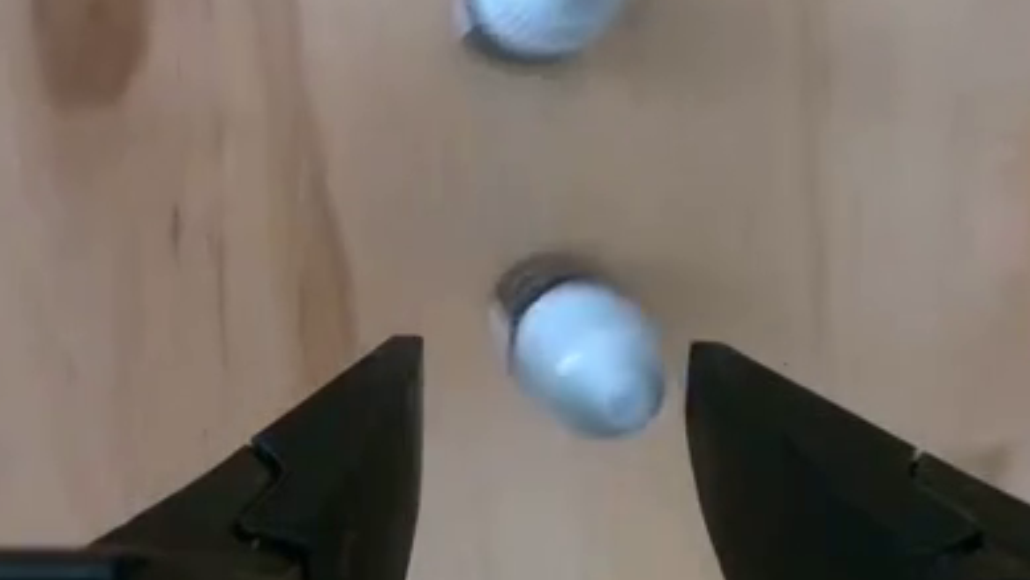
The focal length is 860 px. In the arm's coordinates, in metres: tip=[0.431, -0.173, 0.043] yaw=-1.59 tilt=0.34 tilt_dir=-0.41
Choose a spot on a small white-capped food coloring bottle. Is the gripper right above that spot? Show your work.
Small white-capped food coloring bottle: at (581, 348)
Where the gripper would land: (573, 384)
Error right in the image ~ 0.000 m
Error up in the image ~ 0.005 m
Image right, in the arm's axes = (cos(yaw), sin(yaw)) = (cos(-1.59), sin(-1.59)) = (-0.019, -1.000)
Image up, in the arm's axes = (-sin(yaw), cos(yaw)) = (1.000, -0.019)
Move = error right * image right + error up * image up = 0.000 * (-0.019, -1.000) + 0.005 * (1.000, -0.019) = (0.005, 0.000) m
New position = tip + move = (0.431, -0.173) + (0.005, 0.000) = (0.436, -0.173) m
Distance to move = sqrt(0.005**2 + 0.000**2) = 0.005 m
Lined up (within 0.02 m)? 0.005 < 0.02, so yes
